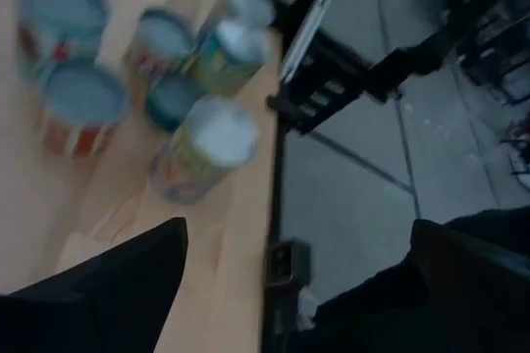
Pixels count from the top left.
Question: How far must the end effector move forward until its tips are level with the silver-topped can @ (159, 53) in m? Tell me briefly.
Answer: 0.254 metres along the approach axis.

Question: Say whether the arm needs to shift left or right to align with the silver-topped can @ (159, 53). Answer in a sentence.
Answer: Pretty sure it's left.

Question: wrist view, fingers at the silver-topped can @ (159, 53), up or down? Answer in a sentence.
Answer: I'd say up.

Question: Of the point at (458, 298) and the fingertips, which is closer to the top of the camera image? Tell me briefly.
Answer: The fingertips are nearer the top of the camera image than the point at (458, 298).

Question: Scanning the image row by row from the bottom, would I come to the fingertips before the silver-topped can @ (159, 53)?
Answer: Yes.

